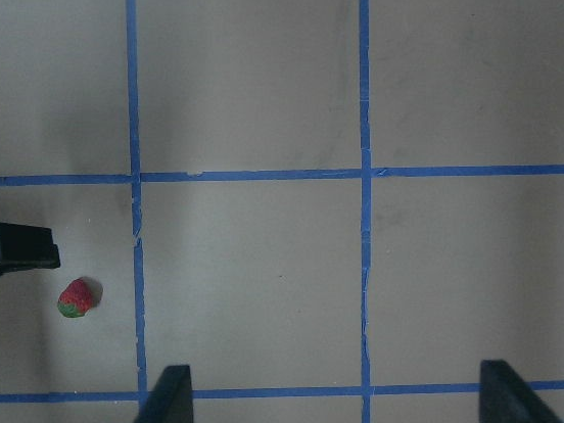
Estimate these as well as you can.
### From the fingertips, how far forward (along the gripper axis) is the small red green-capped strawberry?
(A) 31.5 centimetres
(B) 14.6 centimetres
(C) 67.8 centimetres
(A) 31.5 centimetres

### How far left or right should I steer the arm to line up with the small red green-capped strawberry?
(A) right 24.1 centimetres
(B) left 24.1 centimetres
(B) left 24.1 centimetres

